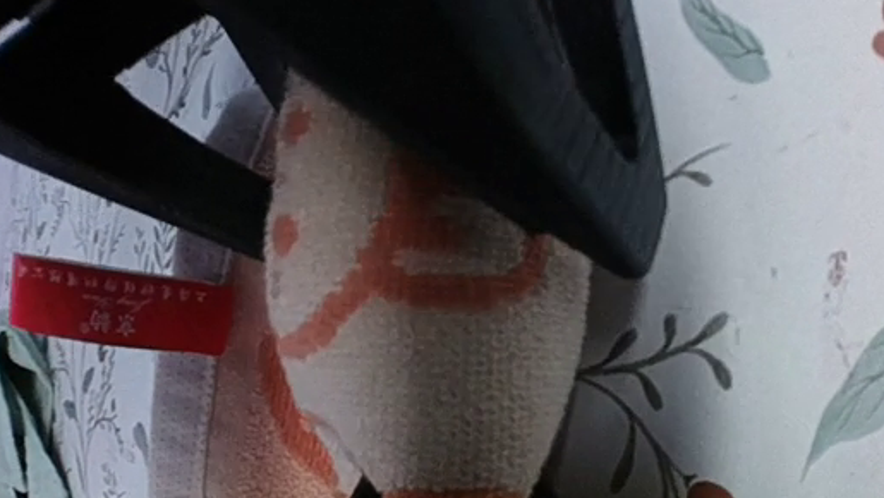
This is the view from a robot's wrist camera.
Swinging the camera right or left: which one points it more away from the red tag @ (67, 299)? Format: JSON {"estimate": "right"}
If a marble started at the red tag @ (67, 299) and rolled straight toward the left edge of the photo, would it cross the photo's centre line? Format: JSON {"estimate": "no"}
